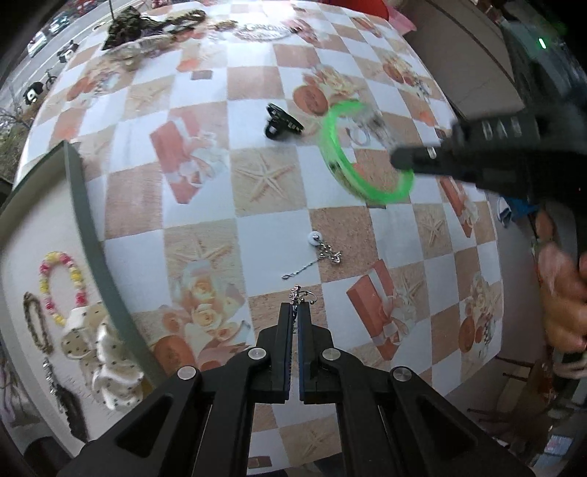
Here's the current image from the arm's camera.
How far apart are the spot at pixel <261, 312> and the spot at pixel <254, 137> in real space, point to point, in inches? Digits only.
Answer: 6.3
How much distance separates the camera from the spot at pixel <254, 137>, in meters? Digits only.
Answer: 0.194
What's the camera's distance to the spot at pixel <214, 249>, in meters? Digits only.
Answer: 0.175
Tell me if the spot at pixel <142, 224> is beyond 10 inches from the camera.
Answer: No.
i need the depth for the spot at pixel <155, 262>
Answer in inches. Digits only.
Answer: 6.3
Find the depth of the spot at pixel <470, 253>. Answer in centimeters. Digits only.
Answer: 25.0
